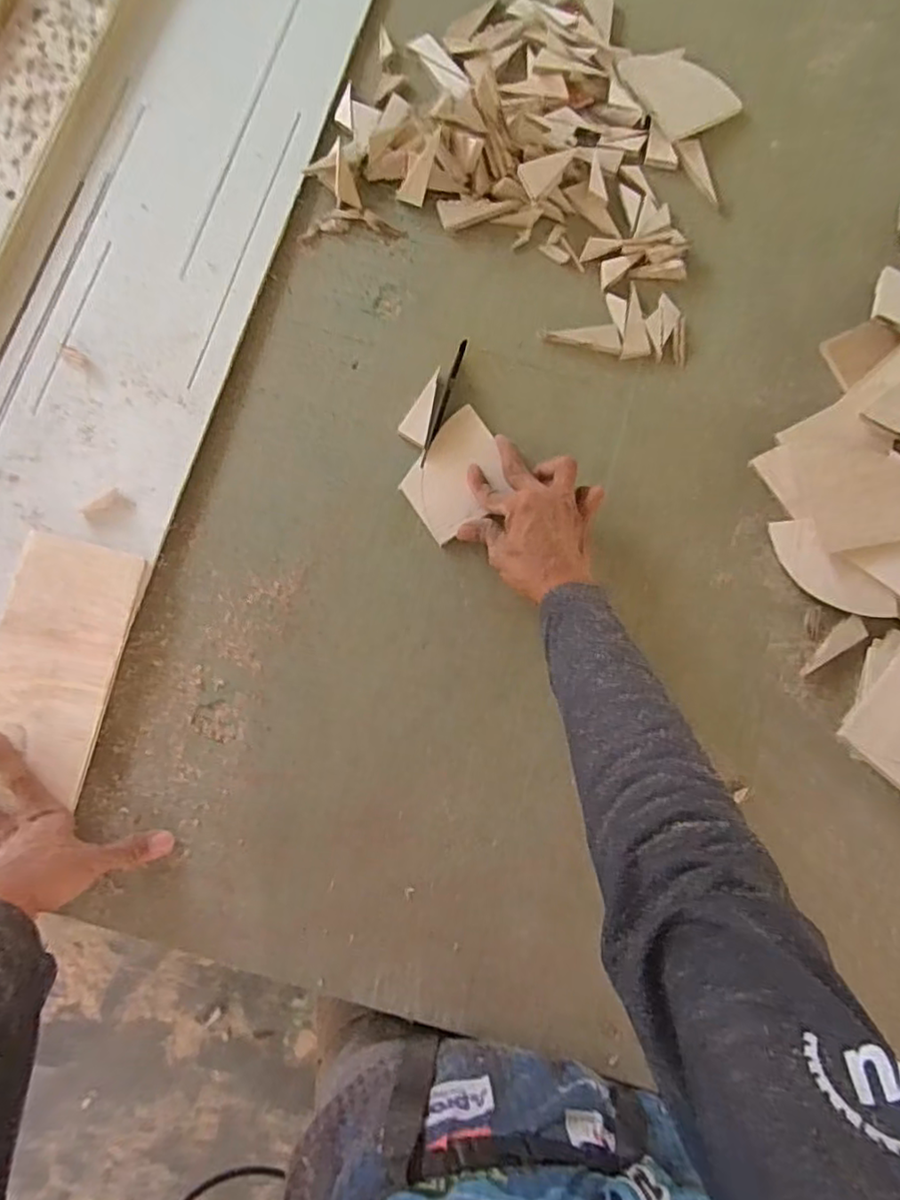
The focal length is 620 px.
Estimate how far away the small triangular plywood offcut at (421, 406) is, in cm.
60.0
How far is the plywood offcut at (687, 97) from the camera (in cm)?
66.0
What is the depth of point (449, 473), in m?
0.577
